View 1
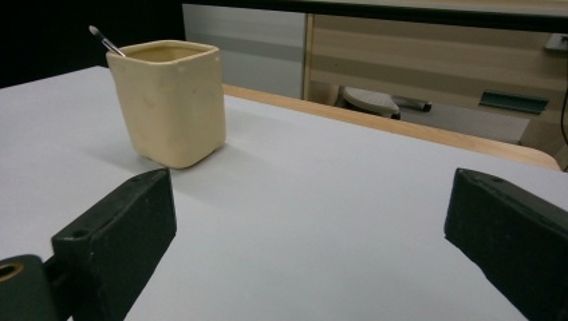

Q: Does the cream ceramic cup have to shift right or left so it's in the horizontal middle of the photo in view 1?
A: right
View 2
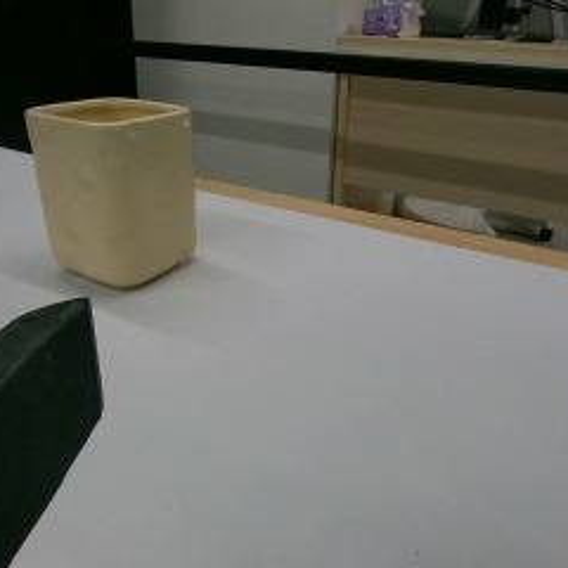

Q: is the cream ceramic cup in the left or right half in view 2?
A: left
